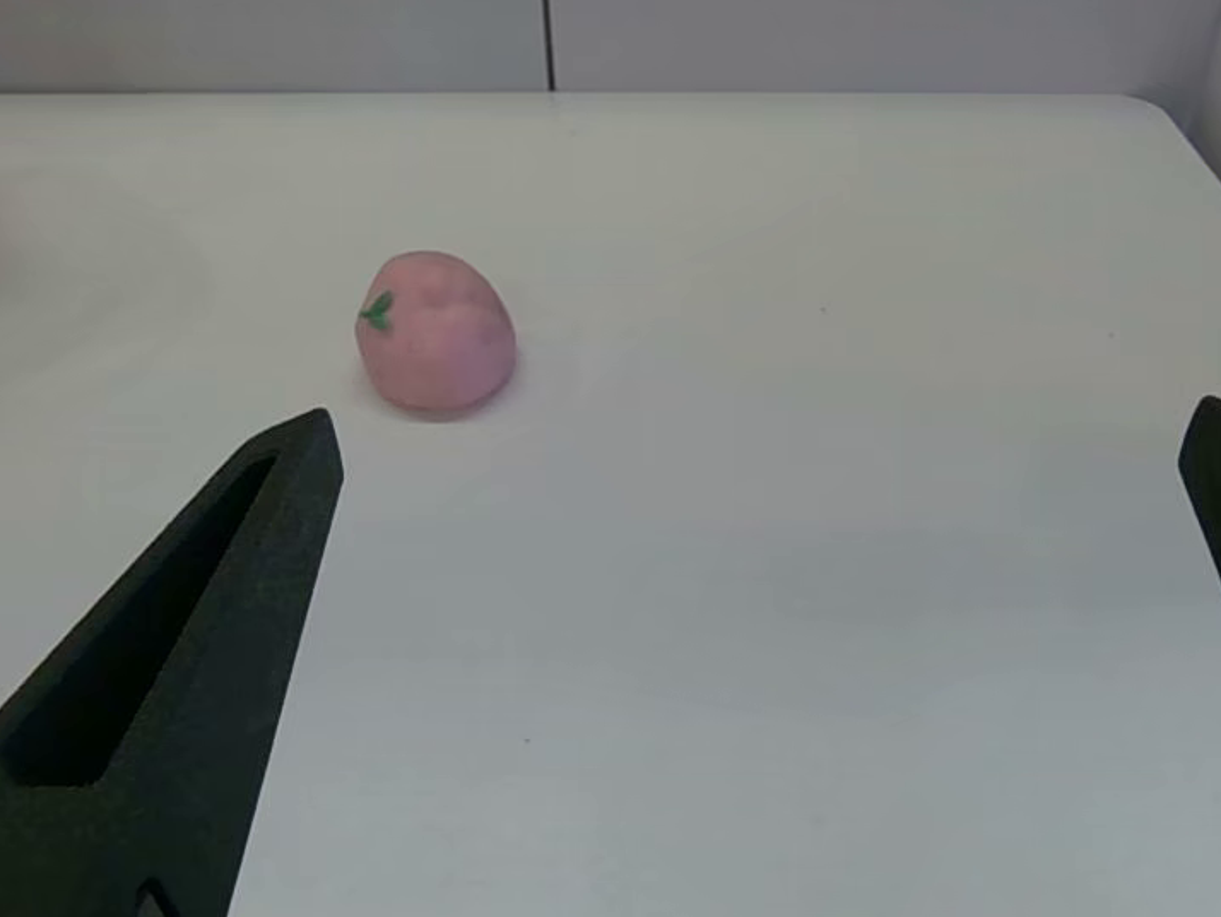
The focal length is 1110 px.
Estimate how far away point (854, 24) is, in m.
0.644
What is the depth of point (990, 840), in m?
0.280
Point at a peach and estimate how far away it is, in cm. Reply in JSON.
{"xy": [433, 329], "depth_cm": 40.6}
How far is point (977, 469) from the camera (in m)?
0.395
